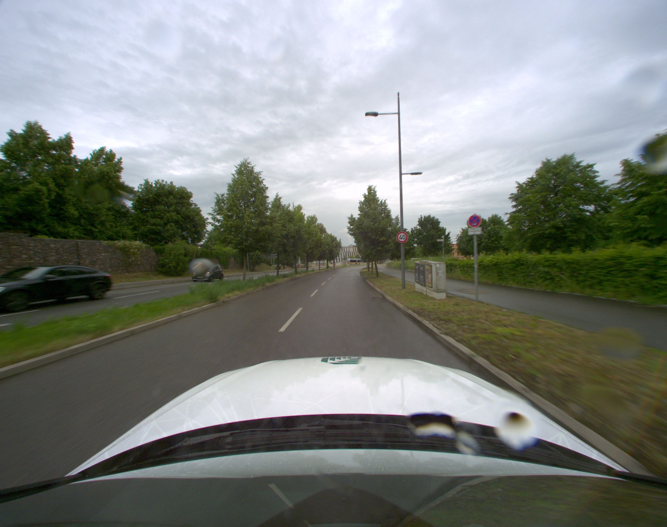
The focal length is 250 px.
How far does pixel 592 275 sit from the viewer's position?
825cm

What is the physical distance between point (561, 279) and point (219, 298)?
13027mm

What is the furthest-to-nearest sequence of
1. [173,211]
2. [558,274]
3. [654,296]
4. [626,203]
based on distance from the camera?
[173,211] > [626,203] > [558,274] > [654,296]

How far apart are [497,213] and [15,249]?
184 feet

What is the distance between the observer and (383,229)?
20.9 meters

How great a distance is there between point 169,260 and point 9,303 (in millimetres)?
19711

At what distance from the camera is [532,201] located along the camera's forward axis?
21.8 metres

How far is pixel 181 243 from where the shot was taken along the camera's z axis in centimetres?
3116

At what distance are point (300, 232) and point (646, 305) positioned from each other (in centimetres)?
2051

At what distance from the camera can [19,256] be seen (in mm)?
15872

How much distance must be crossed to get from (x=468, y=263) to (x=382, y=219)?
326 inches

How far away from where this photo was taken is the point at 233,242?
46.8 feet

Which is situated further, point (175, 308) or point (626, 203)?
point (626, 203)

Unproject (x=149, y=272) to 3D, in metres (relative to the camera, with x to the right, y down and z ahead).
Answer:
(-19.44, 1.09, 25.76)

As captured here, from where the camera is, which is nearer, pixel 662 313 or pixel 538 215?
pixel 662 313

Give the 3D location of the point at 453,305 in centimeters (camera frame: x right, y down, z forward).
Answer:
(373, 138, 809)

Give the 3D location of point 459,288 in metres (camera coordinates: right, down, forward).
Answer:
(5.96, 1.25, 12.23)

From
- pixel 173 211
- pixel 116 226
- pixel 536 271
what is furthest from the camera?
pixel 173 211

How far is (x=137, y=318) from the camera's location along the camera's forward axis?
6.39 m

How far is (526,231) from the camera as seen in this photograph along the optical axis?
2496 centimetres

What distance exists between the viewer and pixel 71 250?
1909 cm

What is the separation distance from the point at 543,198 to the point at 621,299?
17.6 metres

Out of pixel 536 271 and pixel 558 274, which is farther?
pixel 536 271
